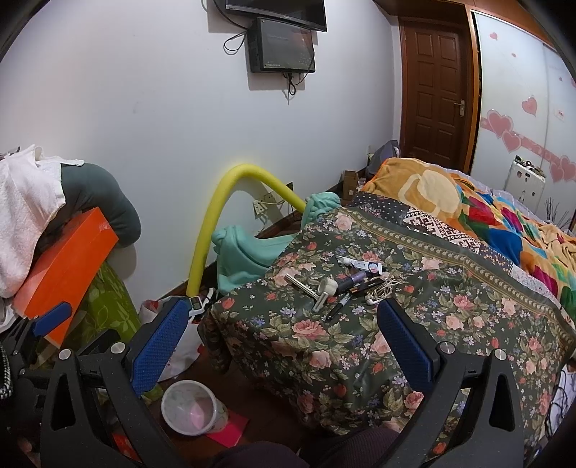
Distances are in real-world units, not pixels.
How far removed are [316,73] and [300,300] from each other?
52.94 inches

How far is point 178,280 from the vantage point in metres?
0.994

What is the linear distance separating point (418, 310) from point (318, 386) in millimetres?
256

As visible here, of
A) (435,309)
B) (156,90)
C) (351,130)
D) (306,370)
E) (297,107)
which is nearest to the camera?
(306,370)

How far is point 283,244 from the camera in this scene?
38.76 inches

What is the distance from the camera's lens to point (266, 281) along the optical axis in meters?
0.459

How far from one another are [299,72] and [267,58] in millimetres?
245

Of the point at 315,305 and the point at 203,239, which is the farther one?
the point at 203,239

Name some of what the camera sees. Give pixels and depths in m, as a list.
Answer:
- plastic tub (191, 410): 0.569 m
- floral bed cover (324, 346): 0.322 m

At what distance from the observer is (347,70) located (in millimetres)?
1286

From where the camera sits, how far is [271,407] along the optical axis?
617 mm

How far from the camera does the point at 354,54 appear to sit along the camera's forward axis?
1259 millimetres

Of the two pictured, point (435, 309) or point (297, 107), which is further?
point (297, 107)

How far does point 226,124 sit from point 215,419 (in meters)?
1.095

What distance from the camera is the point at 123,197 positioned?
0.544 metres

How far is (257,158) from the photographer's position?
1075 mm

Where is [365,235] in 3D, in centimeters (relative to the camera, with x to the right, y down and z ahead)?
(23.6, -0.7, 58.5)

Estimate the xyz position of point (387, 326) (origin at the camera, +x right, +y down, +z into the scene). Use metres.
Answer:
(0.055, 0.045, 0.099)
